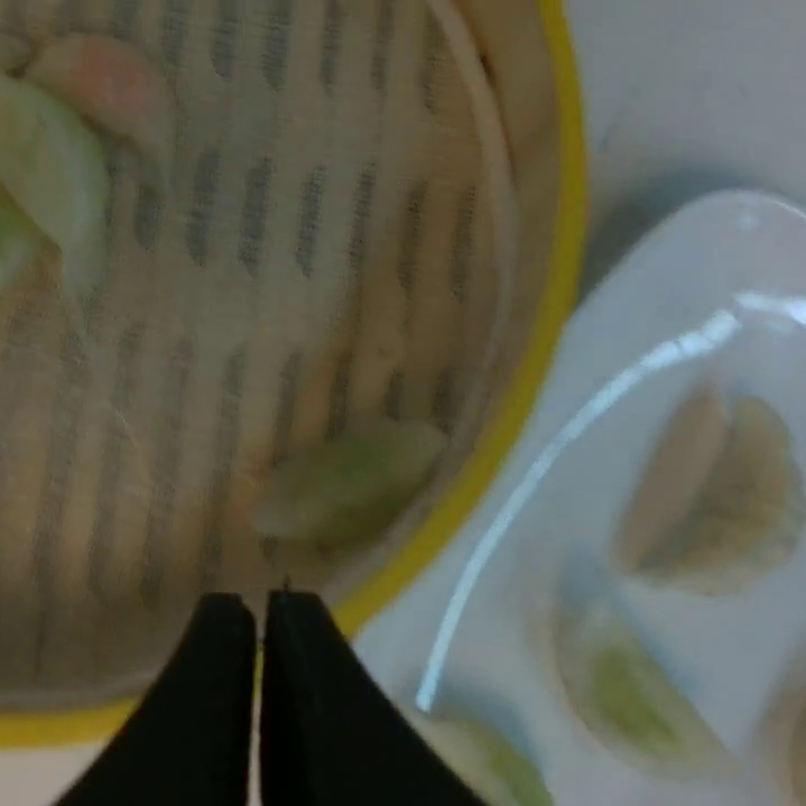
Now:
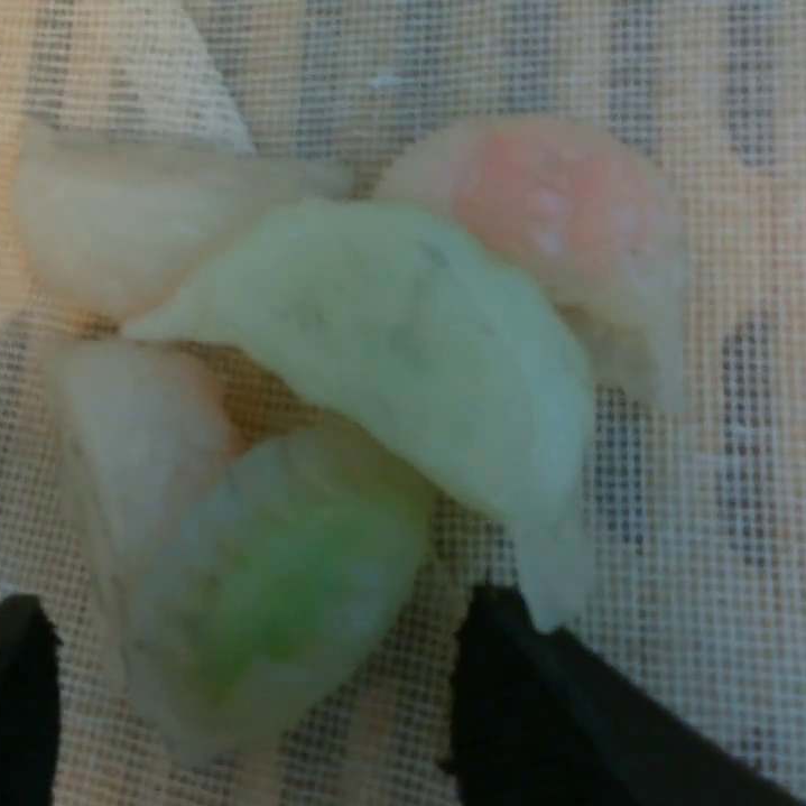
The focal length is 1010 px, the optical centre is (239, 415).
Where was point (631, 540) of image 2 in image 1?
[140, 242]
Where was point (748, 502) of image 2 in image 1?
[196, 239]
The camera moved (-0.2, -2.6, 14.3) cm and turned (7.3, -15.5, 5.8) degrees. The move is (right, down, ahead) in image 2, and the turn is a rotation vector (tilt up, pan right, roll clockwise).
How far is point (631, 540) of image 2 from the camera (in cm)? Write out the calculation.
In image 1: (140, 242)
Lens distortion: small
Corrected for the turn = (140, 242) rotated by (-7.3, 15.5, -5.8) degrees = (404, 369)
Shift in x = 404 - 631 = -227 px
Pixels from centre = 404 - 239 = 165 px
Depth = (focal length * move right - pixels from centre * move ahead) / shift = (1010 * (-0.2) - 165 * 14.3) / (-227) = (-202 - 2359.5) / (-227) = -2561.5 / (-227) = 11.3 cm
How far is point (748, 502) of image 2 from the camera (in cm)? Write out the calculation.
In image 1: (196, 239)
Lens distortion: small
Corrected for the turn = (196, 239) rotated by (-7.3, 15.5, -5.8) degrees = (460, 359)
Shift in x = 460 - 748 = -288 px
Pixels from centre = 460 - 239 = 221 px
Depth = (focal length * move right - pixels from centre * move ahead) / shift = (1010 * (-0.2) - 221 * 14.3) / (-288) = (-202 - 3160.3) / (-288) = -3362.3 / (-288) = 11.7 cm
